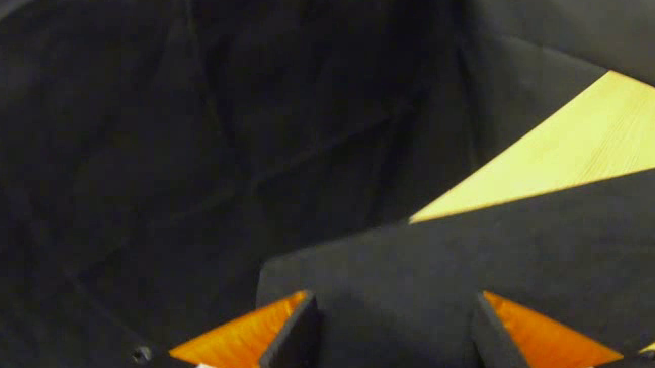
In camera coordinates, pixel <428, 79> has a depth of 636 mm.
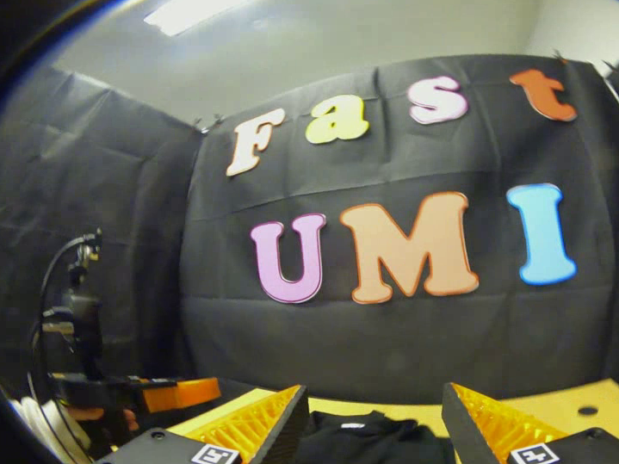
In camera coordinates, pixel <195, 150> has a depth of 1244 mm.
